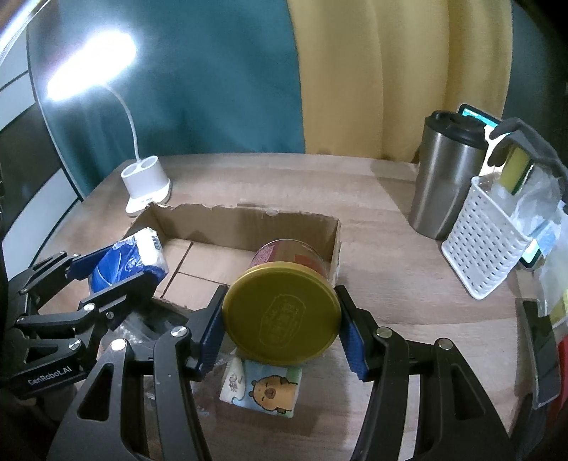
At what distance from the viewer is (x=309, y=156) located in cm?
44.3

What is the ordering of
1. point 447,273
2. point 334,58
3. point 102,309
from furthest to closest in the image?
point 334,58 > point 447,273 > point 102,309

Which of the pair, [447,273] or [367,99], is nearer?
[447,273]

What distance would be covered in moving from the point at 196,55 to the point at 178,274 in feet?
1.327

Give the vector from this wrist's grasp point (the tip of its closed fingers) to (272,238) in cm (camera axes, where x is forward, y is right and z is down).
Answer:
(12.3, -1.4, -2.9)

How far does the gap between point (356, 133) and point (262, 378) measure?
42.3 centimetres

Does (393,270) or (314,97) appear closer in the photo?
(393,270)

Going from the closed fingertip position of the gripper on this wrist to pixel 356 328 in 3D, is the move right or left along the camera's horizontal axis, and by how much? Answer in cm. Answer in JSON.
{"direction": "right", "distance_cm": 2.9}

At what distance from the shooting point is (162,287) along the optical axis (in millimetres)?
246

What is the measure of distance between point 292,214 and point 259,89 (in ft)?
0.955

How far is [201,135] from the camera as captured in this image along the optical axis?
46.5 cm

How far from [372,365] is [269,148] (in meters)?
0.469

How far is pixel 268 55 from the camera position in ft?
0.962

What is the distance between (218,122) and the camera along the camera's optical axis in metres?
0.426

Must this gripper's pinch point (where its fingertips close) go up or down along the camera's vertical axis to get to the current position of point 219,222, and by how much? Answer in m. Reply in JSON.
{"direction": "up", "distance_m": 0.047}

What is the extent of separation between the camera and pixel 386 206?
314 mm

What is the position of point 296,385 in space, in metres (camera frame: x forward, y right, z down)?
(0.148, 0.012, 0.128)

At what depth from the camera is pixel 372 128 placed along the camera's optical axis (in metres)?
0.360

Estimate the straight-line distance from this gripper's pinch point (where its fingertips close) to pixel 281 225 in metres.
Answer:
0.115

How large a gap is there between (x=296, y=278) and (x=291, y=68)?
380 mm

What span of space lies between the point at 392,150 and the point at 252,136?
0.303 meters

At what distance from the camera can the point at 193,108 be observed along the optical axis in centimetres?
40.3

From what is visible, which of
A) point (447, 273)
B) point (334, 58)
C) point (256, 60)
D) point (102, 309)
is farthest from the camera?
point (256, 60)

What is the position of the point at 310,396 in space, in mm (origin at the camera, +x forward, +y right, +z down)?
(155, 25, 150)

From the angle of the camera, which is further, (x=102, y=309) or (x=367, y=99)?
(x=367, y=99)

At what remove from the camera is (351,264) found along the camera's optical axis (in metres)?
0.251

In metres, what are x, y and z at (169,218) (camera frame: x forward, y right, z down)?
(0.277, -0.160, -0.018)
